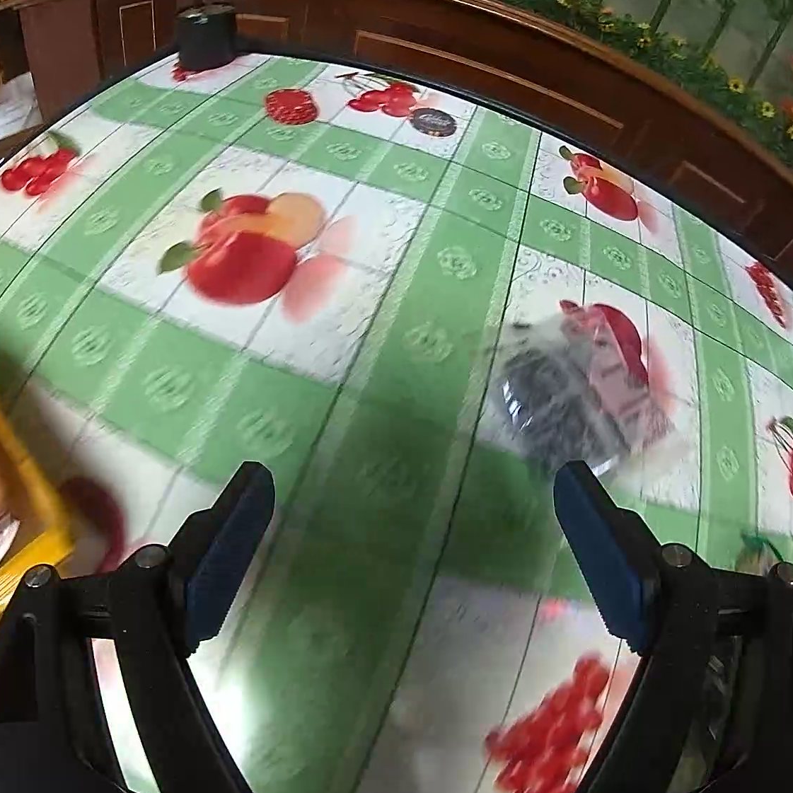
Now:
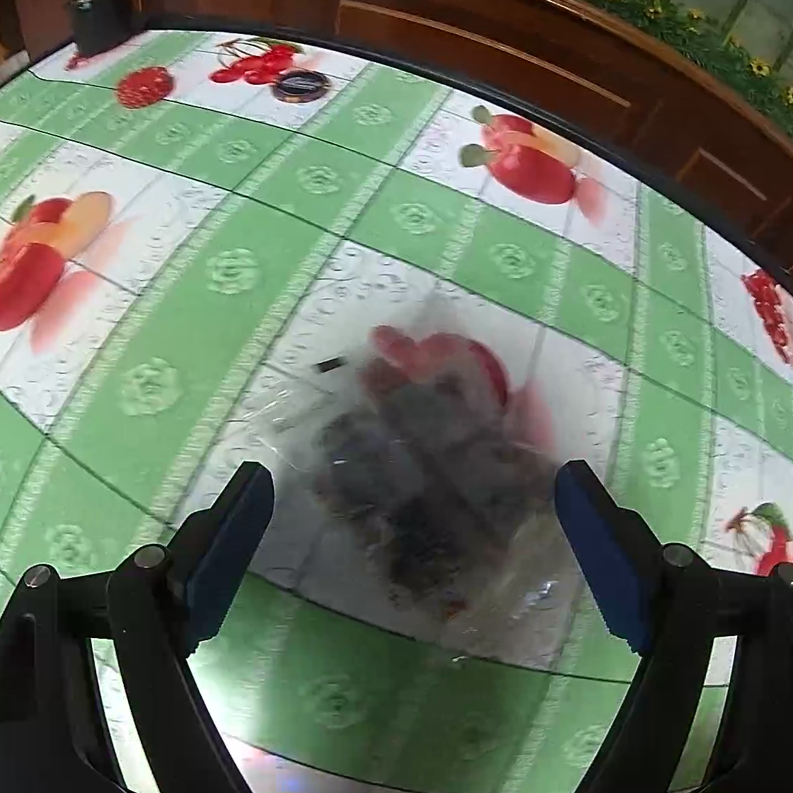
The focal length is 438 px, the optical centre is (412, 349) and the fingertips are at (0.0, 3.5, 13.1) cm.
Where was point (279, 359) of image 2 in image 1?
[511, 322]
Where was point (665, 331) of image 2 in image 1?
[707, 304]
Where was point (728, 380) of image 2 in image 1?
[749, 337]
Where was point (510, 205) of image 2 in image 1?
[604, 221]
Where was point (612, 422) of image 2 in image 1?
[693, 359]
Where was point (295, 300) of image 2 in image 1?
[507, 283]
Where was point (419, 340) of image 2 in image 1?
[586, 309]
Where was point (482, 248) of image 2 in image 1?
[599, 250]
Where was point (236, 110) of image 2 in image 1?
[390, 137]
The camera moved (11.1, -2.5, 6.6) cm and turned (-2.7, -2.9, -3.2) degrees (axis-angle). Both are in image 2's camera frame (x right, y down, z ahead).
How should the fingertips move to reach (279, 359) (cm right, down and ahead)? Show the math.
In image 1: (511, 322)
Lens distortion: small
With the camera's turn undone = (511, 322) rotated by (2.7, 2.9, 3.2) degrees = (537, 307)
Shift in x = 537 − 279 = 258 px
Pixels from centre = 537 − 412 = 125 px
Depth = (focal length × move right − pixels from centre × move ahead) / shift = (438 × 11.1 − 125 × 6.6) / 258 = (4861.8 − 825) / 258 = 4036.8 / 258 = 15.6 cm
Right of the camera = (x − centre x) × depth / focal length = (279 − 412) × 15.6 / 438 = -4.7 cm
Down from the camera = (y − centre y) × depth / focal length = (359 − 349) × 15.6 / 438 = 0.4 cm
Offset = (right, down, depth) − fingertips = (-4.7, 0.4, 15.6) − (0.0, 3.5, 13.1) = (-4.7, -3.1, 2.5) cm
Is that point where the fingertips would close? no
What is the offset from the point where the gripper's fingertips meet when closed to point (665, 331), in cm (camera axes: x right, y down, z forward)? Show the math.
In image 1: (707, 304)
Lens distortion: too large to triangulate
Depth ≈ 19.8 cm
Right of the camera ≈ 13.0 cm
Down from the camera ≈ -0.9 cm
Offset = (right, down, depth) − fingertips = (13.0, -0.9, 19.8) − (0.0, 3.5, 13.1) = (13.0, -4.4, 6.7) cm
Is that point where the fingertips would close? no
